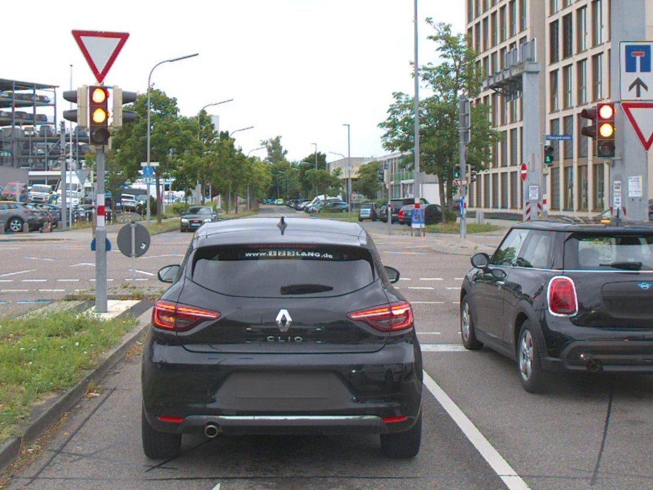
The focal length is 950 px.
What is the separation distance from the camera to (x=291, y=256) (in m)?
5.41

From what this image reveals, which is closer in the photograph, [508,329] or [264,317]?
[264,317]

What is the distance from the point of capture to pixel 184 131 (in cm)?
5666

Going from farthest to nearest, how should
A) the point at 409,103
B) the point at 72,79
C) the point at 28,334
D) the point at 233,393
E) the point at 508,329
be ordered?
the point at 409,103, the point at 72,79, the point at 28,334, the point at 508,329, the point at 233,393

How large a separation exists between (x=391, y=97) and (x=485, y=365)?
51.0m

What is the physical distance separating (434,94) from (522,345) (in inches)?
2057

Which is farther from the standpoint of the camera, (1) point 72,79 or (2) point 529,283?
(1) point 72,79

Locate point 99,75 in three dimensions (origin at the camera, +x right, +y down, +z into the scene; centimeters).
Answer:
(-327, -233, 1353)

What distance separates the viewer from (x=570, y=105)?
69278 millimetres

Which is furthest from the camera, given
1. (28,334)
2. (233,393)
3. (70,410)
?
(28,334)

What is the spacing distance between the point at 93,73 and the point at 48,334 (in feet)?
14.7

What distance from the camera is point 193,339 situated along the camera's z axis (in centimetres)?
541

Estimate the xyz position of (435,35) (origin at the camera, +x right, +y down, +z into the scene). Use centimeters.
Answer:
(662, -1215, 5768)

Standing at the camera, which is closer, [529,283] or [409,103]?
[529,283]

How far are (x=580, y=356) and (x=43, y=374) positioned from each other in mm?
4280

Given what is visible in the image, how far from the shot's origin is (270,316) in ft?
17.6

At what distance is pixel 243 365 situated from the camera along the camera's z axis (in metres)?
5.37

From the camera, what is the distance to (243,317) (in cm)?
532

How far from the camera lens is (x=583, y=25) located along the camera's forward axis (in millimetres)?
66516

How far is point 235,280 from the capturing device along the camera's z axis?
5.38 metres

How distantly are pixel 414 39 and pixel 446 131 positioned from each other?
10663 mm

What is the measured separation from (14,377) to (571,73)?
6496 centimetres

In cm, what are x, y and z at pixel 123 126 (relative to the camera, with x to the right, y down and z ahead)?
(-1188, -659, 5510)
